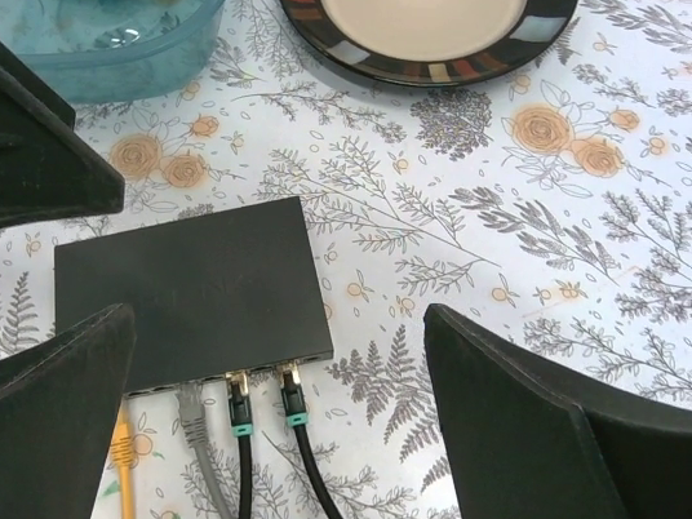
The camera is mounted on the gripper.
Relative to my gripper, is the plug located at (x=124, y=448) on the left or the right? The plug located at (x=124, y=448)? left.
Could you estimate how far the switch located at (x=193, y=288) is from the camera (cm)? Looks like 30.1 cm.
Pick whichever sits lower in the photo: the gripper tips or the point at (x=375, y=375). The point at (x=375, y=375) is lower in the photo.
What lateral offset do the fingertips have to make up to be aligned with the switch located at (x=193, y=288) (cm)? That's 5.3 cm to the left.
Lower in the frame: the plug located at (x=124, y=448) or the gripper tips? In the frame, the plug located at (x=124, y=448) appears lower than the gripper tips.
